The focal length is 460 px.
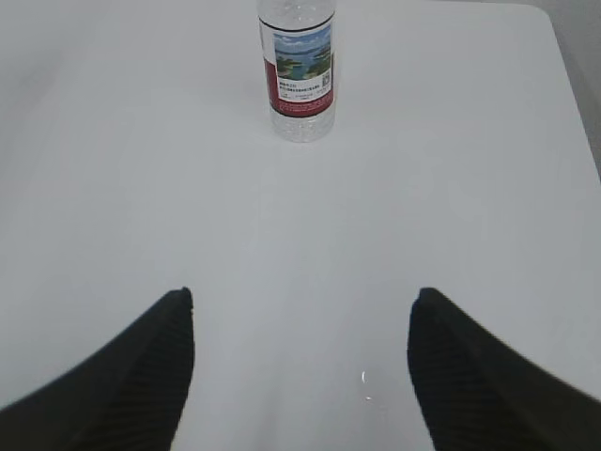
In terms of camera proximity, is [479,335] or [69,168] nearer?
[479,335]

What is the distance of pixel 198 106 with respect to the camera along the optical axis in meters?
0.488

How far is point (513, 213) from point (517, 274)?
59mm

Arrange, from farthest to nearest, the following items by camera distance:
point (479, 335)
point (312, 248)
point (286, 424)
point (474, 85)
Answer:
point (474, 85) → point (312, 248) → point (286, 424) → point (479, 335)

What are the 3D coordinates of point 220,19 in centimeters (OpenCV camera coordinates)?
(-10.2, -23.5, 57.5)

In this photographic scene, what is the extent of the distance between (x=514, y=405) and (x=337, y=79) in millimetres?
468

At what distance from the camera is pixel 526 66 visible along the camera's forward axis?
507 millimetres

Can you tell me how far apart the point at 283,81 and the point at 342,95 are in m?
0.113

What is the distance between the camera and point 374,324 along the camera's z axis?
343 mm

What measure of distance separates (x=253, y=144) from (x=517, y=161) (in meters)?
0.250

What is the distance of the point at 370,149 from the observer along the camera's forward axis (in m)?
0.445

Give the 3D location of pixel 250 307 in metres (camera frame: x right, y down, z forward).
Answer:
(-0.040, 0.076, 0.354)

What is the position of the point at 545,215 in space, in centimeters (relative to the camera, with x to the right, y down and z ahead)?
(20.5, 0.6, 39.3)

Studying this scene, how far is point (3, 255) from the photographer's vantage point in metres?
0.388

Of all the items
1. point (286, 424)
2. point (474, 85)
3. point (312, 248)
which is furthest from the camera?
point (474, 85)

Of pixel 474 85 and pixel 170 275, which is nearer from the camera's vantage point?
pixel 170 275

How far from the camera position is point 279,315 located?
1.149 feet

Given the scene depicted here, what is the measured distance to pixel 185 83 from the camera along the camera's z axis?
20.07 inches

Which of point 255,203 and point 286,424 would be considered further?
point 255,203

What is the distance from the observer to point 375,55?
0.527 meters

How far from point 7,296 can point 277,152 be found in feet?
0.839

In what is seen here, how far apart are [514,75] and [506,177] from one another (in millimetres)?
146

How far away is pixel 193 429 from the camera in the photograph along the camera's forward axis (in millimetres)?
306
